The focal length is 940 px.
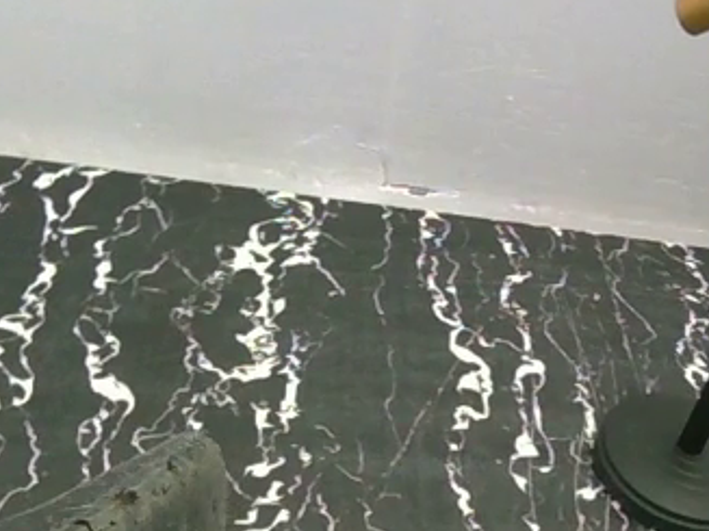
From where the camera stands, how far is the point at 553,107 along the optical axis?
73.6 centimetres

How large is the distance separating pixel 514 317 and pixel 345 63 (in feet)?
0.747

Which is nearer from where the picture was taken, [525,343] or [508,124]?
[525,343]

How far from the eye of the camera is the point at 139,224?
696 millimetres

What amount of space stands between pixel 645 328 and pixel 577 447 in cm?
14.7

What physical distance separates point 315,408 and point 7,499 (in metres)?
0.170

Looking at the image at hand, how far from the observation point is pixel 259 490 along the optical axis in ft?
1.681

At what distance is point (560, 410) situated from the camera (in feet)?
1.934

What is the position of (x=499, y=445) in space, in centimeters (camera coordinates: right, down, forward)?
(8.9, 10.9, 55.9)

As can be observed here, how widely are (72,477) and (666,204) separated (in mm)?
518

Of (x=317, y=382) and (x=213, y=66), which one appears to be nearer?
(x=317, y=382)

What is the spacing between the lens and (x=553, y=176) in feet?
2.521

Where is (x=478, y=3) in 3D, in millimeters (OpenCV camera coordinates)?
(92, -190, 694)

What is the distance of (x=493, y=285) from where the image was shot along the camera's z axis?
0.691m

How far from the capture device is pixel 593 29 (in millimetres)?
702

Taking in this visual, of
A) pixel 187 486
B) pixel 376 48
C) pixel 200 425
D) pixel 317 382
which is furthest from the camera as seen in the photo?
pixel 376 48

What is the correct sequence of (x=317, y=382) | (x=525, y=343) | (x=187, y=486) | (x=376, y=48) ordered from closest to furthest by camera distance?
(x=187, y=486), (x=317, y=382), (x=525, y=343), (x=376, y=48)

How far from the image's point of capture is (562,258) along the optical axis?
28.81 inches

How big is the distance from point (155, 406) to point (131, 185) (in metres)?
0.232

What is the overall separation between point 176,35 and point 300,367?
0.270 m

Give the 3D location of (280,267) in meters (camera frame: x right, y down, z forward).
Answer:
(-0.048, 0.003, 0.675)

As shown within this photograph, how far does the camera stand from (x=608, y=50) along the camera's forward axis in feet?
2.334

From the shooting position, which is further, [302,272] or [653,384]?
[302,272]
